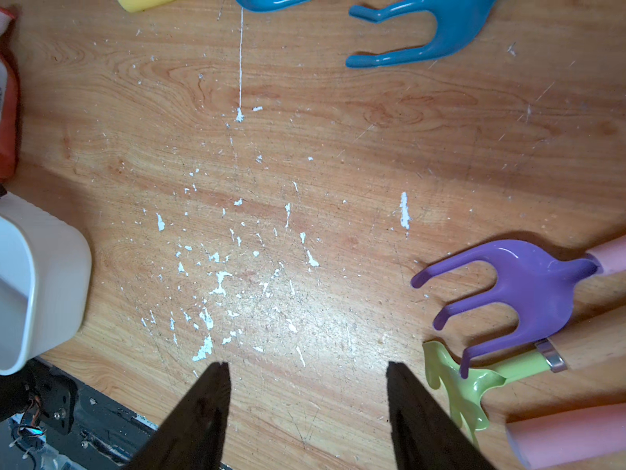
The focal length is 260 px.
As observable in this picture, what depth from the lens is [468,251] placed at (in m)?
0.201

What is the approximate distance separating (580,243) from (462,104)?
124mm

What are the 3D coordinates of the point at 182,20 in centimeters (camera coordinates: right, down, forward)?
(-13.1, -20.0, 26.0)

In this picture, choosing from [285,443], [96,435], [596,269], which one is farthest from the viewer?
[96,435]

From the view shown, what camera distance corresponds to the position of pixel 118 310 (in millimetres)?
321

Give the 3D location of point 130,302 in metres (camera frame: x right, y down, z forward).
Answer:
(-0.217, 0.075, 0.315)

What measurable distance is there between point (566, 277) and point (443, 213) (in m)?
0.087

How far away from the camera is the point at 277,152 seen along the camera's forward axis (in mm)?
243

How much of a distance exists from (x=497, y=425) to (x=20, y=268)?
1.933 feet

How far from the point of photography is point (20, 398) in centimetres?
36.4

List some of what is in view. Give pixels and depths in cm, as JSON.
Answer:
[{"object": "purple rake", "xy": [522, 280], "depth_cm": 18.8}]

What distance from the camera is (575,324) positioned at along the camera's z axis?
0.185 m

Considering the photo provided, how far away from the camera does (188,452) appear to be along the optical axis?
0.226 feet

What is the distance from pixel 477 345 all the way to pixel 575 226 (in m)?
0.104

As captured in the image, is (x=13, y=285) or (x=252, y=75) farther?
(x=13, y=285)

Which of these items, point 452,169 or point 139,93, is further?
point 139,93

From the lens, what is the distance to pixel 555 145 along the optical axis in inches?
7.15

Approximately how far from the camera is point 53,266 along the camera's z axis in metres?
0.279
